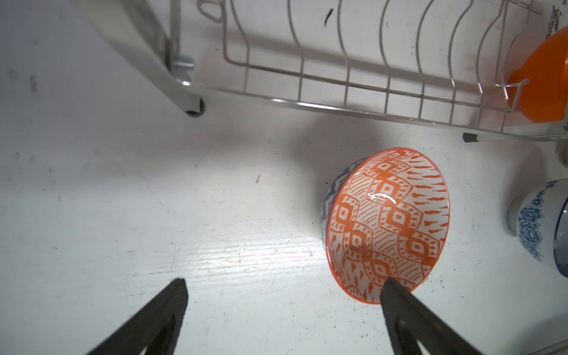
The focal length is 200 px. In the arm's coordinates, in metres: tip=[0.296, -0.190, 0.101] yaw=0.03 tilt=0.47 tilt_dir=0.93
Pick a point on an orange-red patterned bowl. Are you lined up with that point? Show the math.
Orange-red patterned bowl: at (387, 224)
Going straight down, the gripper lands at: (251, 223)
Offset right in the picture ≈ 0.133 m
Offset up in the picture ≈ -0.009 m
Picture right, in the arm's axes = (cos(yaw), sin(yaw)) = (cos(0.03), sin(0.03)) = (1.000, 0.030)
Picture up, in the arm's axes = (-sin(yaw), cos(yaw)) = (-0.030, 1.000)
Move = offset right * picture right + offset up * picture up = 0.133 * (1.000, 0.030) + (-0.009) * (-0.030, 1.000) = (0.133, -0.005) m
New position = tip + move = (0.296, -0.190) + (0.133, -0.005) = (0.429, -0.195) m
Length of the move = sqrt(0.133^2 + (-0.005)^2) = 0.133 m
Lined up (within 0.02 m)? 0.133 >= 0.02, so no
